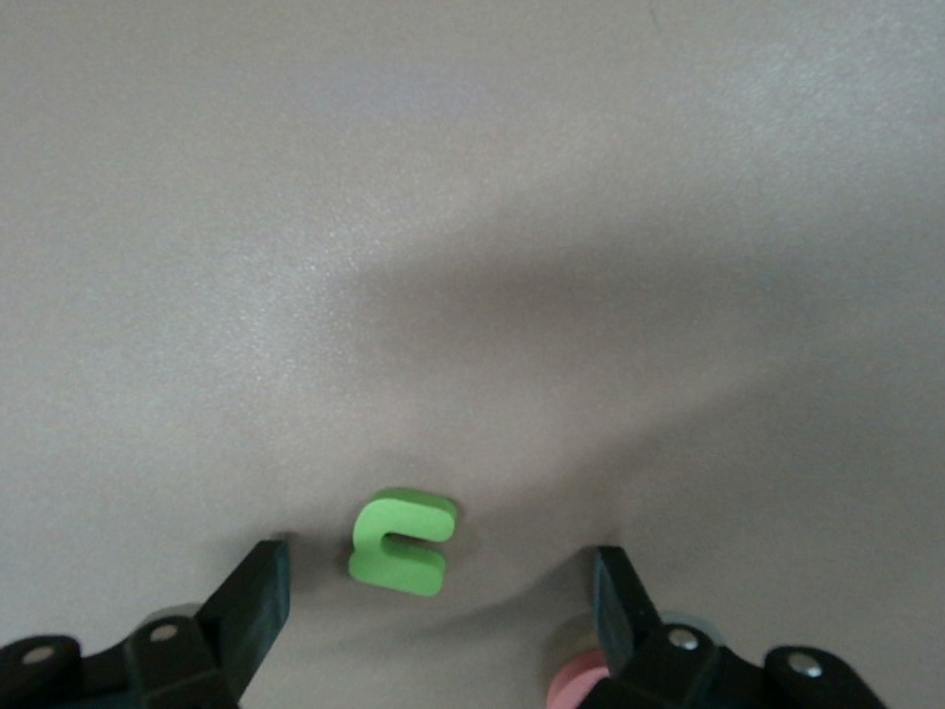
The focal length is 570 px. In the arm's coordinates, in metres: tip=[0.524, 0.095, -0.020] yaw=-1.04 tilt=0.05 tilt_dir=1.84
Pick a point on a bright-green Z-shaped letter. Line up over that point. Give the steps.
Bright-green Z-shaped letter: at (386, 562)
Going straight down, the gripper lands at: (441, 577)
Offset right in the picture ≈ -0.011 m
Offset up in the picture ≈ 0.015 m
Picture right, in the arm's axes = (cos(yaw), sin(yaw)) = (cos(-1.04), sin(-1.04)) = (0.506, -0.862)
Picture up, in the arm's axes = (-sin(yaw), cos(yaw)) = (0.862, 0.506)
Move = offset right × picture right + offset up × picture up = -0.011 × (0.506, -0.862) + 0.015 × (0.862, 0.506) = (0.007, 0.017) m
Target = tip + move = (0.524, 0.095) + (0.007, 0.017) = (0.531, 0.112) m
Length of the move = √(0.007² + 0.017²) = 0.018 m
Already lined up (within 0.02 m)? 0.018 < 0.02, so yes
